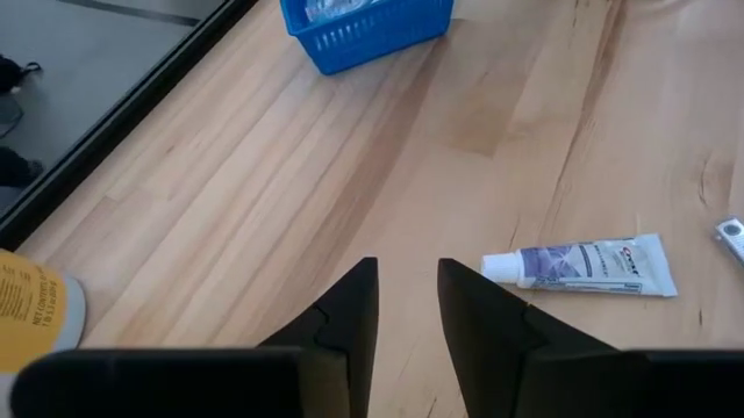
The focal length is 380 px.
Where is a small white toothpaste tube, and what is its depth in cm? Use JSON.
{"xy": [581, 266], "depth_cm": 20.4}
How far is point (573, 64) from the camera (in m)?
0.30
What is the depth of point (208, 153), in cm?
33.4
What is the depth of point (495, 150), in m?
0.27
